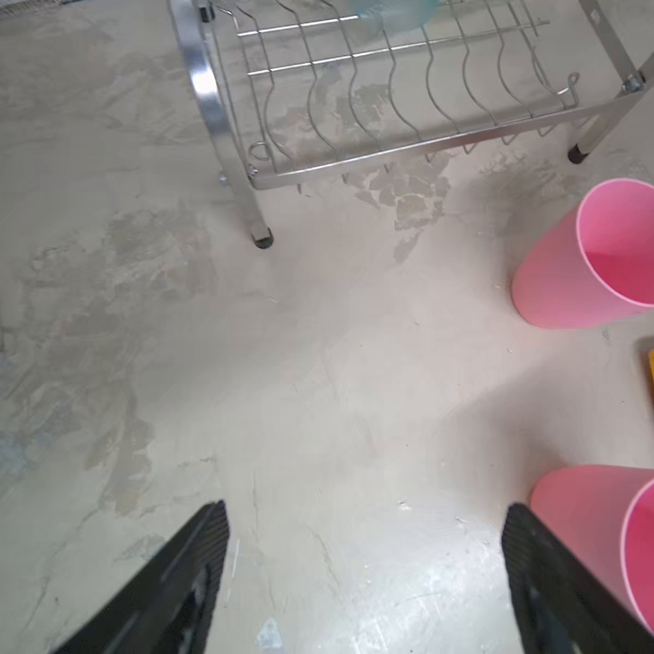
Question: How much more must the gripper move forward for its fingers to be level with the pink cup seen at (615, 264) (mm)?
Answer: 201mm.

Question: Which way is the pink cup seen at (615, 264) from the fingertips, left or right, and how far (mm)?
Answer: Right by 195mm.

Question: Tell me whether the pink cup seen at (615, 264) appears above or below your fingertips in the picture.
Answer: Above.

